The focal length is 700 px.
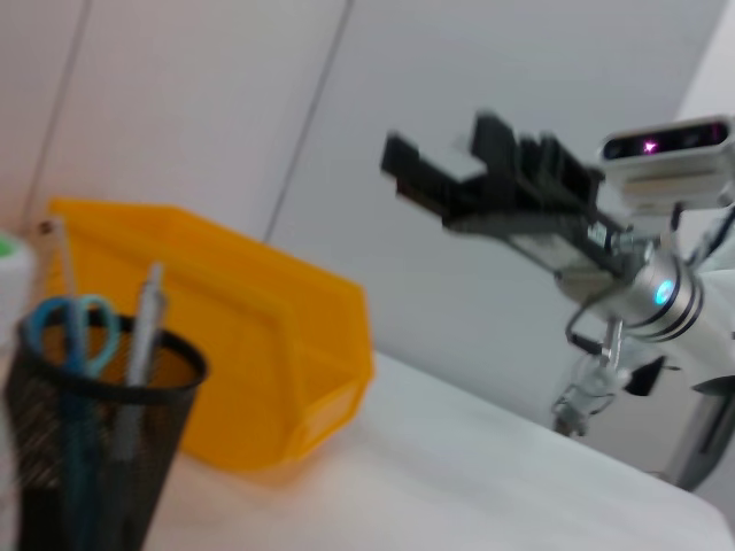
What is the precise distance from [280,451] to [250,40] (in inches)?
17.17

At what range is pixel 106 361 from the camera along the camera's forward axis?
1.095 feet

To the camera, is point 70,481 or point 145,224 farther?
point 145,224

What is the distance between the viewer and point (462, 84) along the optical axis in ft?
2.678

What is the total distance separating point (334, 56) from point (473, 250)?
0.293 meters

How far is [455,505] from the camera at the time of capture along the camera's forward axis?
0.519m

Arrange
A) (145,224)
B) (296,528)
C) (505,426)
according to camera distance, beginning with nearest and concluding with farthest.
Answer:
(296,528) → (145,224) → (505,426)

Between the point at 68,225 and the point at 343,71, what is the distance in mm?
493

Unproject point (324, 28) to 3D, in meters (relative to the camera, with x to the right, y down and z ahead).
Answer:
(-0.041, -0.294, 0.826)

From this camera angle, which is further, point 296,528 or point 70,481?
point 296,528

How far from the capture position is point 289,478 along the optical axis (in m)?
0.474

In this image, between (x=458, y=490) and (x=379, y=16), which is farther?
(x=379, y=16)

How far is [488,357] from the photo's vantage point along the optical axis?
2.730 feet

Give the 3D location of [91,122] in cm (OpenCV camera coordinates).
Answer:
(-20.5, -12.0, 54.0)

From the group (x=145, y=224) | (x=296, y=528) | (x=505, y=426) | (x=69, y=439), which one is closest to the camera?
(x=69, y=439)

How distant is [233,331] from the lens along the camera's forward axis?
422mm

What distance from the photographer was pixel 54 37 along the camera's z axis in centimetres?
47.8

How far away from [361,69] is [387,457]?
1.620ft

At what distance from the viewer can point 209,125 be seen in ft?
2.247

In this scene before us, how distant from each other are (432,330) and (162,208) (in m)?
0.397

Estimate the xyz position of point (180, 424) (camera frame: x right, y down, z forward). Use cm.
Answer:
(-8.0, 6.5, 31.3)

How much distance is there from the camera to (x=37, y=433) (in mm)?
287

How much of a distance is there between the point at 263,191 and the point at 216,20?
0.251 meters
